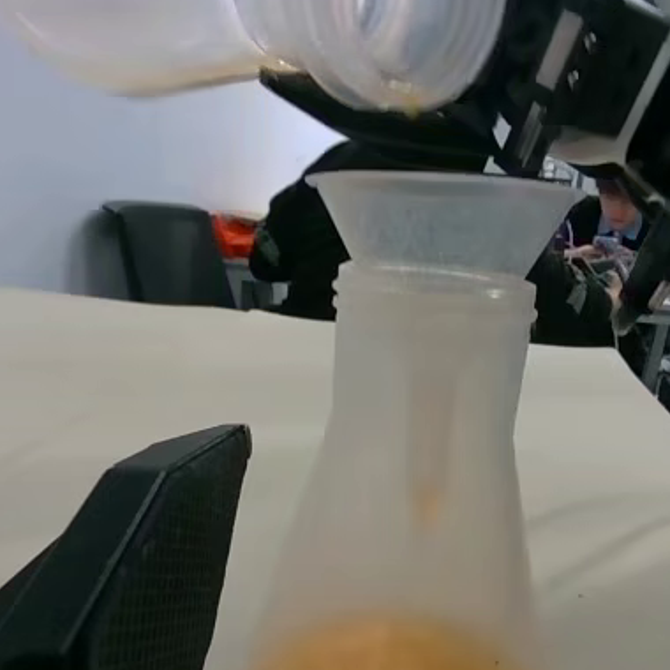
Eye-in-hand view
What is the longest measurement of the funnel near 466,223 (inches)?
1.8
